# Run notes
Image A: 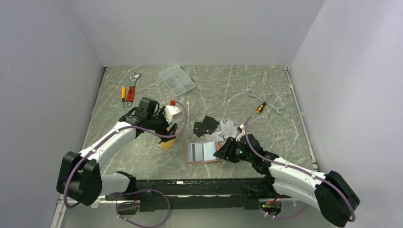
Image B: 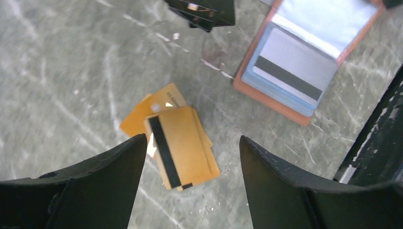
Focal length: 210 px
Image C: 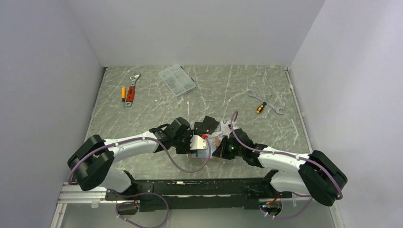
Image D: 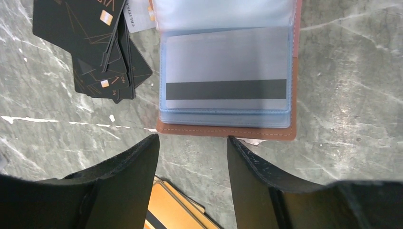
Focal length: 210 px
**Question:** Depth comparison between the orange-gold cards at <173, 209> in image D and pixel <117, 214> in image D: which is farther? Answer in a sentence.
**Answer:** The orange-gold cards at <173, 209> in image D is further away.

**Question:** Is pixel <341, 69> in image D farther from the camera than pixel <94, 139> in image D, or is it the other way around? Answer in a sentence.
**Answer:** Pixel <94, 139> in image D lies farther out.

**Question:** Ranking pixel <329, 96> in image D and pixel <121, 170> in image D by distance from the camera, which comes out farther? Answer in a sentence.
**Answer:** It's pixel <329, 96> in image D.

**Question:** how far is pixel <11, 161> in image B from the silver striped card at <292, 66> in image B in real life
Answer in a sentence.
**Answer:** The distance is about 0.336 metres.

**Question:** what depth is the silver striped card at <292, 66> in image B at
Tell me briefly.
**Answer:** Somewhere near 0.231 metres.

